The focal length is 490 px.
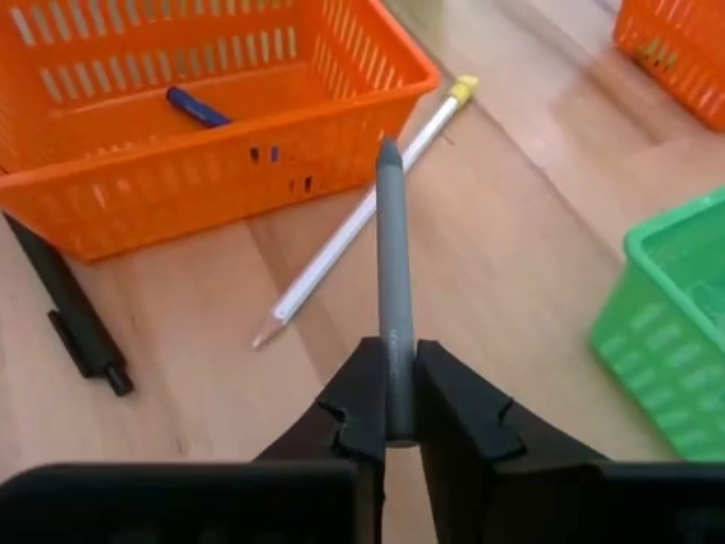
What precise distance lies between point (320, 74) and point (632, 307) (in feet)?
0.58

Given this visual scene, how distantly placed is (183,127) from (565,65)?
21.6cm

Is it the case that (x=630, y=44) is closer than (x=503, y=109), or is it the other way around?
(x=503, y=109)

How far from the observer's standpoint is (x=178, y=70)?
231 mm

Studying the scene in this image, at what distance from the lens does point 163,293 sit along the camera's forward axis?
17.9 centimetres

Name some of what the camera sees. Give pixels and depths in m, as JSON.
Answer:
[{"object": "blue pen", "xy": [198, 106], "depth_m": 0.222}, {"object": "black pen", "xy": [67, 309], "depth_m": 0.165}, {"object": "pale pencil", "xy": [354, 227], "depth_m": 0.198}, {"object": "slim grey pen", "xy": [391, 227], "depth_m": 0.123}]

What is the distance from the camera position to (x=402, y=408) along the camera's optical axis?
9.7 cm

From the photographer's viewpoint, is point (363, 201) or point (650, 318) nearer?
point (650, 318)

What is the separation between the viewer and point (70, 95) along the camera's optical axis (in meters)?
0.22

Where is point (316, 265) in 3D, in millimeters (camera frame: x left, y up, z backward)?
(18, 3, -186)

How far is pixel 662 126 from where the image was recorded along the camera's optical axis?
0.26m

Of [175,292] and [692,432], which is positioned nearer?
[692,432]

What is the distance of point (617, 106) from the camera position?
10.56 inches

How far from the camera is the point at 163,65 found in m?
0.23

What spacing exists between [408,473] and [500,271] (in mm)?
89

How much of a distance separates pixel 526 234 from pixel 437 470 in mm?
149

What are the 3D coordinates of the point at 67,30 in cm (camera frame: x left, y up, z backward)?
(12.2, 10.0, -20.0)

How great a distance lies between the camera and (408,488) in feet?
0.50
